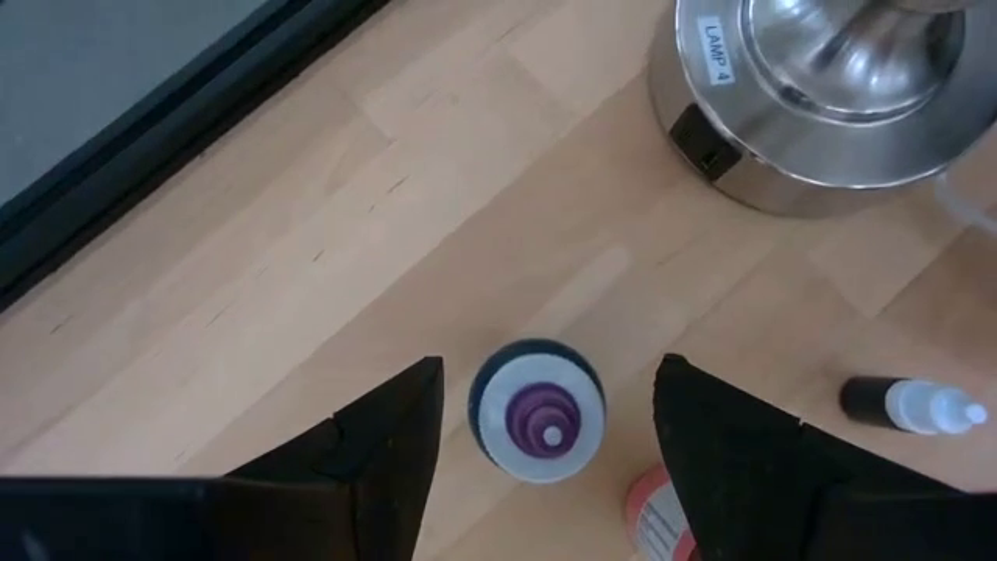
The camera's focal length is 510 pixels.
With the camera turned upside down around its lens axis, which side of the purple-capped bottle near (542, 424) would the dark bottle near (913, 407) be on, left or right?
Left.
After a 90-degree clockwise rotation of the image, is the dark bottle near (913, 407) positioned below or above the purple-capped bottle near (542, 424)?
Below.
